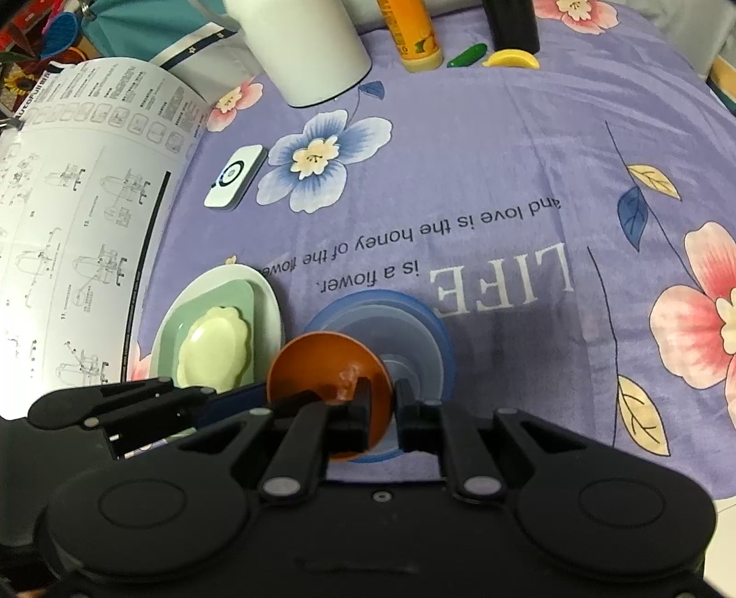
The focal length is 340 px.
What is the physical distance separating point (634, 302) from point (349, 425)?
0.21 m

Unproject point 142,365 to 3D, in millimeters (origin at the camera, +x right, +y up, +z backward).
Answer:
(-297, -76, -346)

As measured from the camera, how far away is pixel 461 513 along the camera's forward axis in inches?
1.93

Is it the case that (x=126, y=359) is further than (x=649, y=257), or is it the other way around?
(x=126, y=359)

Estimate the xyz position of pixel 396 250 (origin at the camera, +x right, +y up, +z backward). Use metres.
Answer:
(0.013, 0.044, -0.271)

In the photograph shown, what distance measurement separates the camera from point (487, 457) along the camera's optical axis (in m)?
0.07

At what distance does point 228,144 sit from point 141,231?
19.2 cm

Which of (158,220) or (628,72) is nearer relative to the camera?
(628,72)

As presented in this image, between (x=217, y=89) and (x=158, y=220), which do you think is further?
(x=217, y=89)

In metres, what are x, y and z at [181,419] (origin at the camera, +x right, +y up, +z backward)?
(-0.095, -0.055, -0.136)

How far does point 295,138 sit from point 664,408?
47.1cm

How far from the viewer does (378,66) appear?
1.351ft

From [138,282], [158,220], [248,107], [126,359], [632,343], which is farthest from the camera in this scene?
[248,107]

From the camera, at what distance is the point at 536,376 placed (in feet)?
0.65

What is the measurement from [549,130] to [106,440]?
1.267ft

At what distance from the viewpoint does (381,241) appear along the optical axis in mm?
280

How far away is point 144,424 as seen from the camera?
0.397 feet

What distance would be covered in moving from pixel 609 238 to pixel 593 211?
27 millimetres

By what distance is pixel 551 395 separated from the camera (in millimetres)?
189

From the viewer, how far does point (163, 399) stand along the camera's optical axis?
133 mm

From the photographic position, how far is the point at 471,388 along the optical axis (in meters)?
0.21

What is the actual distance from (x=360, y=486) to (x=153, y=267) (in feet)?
1.53

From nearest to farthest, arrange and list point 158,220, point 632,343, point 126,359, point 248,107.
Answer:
point 632,343
point 126,359
point 158,220
point 248,107
